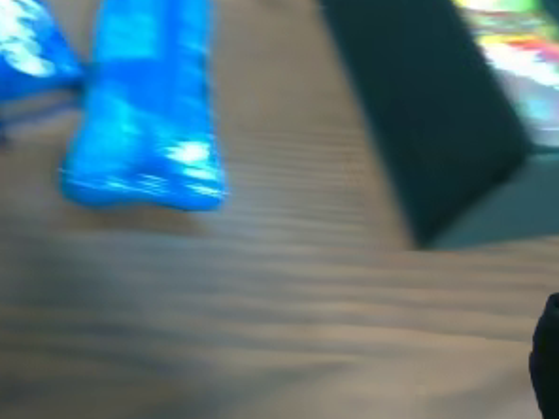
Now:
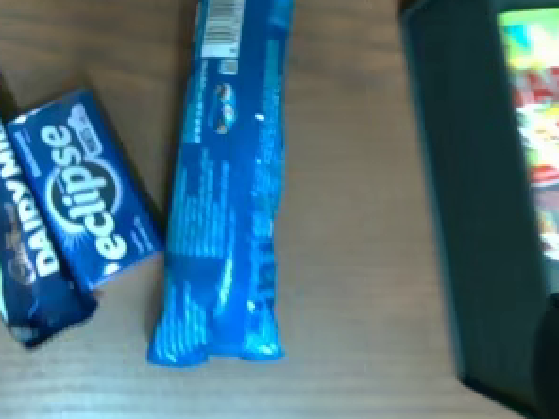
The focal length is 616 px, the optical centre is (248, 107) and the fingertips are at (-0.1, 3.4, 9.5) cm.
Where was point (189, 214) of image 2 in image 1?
[118, 28]
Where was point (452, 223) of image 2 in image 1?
[375, 93]
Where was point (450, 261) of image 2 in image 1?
[380, 133]
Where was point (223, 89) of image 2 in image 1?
out of view
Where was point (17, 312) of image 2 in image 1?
out of view
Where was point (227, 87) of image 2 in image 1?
out of view
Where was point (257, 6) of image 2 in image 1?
out of view
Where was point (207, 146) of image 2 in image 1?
out of view
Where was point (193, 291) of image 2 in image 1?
[124, 93]
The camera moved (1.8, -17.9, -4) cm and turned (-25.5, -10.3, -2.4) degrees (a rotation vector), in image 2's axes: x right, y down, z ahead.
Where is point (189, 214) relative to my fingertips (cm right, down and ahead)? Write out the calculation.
Match in image 1: (118, 28)
Lens distortion: small
With the camera's turn undone = (118, 28) rotated by (25.5, 10.3, 2.4) degrees = (230, -289)
Disparity in y = -289 - 214 = -503 px
Pixels from centre = -289 - 107 = -396 px
Depth = (focal length * move down - pixels from centre * move ahead) / disparity = (616 * (-17.9) - (-396) * (-4)) / (-503) = (-11026.4 - 1584) / (-503) = -12610.4 / (-503) = 25.1 cm
Right of the camera = (x - centre x) * depth / focal length = (189 - 248) * 25.1 / 616 = -2.4 cm
Down from the camera = (y - centre y) * depth / focal length = (214 - 107) * 25.1 / 616 = 4.4 cm
From the fingertips = (right, down, depth) - fingertips = (-2.4, 4.4, 25.1) - (-0.1, 3.4, 9.5) = (-2.3, 1.0, 15.6) cm
Between the fingers? no
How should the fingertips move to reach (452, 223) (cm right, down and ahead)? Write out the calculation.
Match in image 1: (375, 93)
Lens distortion: small
With the camera's turn undone = (375, 93) rotated by (25.5, 10.3, 2.4) degrees = (529, -206)
Disparity in y = -206 - 223 = -429 px
Pixels from centre = -206 - 107 = -313 px
Depth = (focal length * move down - pixels from centre * move ahead) / disparity = (616 * (-17.9) - (-313) * (-4)) / (-429) = (-11026.4 - 1252) / (-429) = -12278.4 / (-429) = 28.6 cm
Right of the camera = (x - centre x) * depth / focal length = (452 - 248) * 28.6 / 616 = 9.5 cm
Down from the camera = (y - centre y) * depth / focal length = (223 - 107) * 28.6 / 616 = 5.4 cm
From the fingertips = (right, down, depth) - fingertips = (9.5, 5.4, 28.6) - (-0.1, 3.4, 9.5) = (9.6, 2.0, 19.1) cm
Between the fingers? no
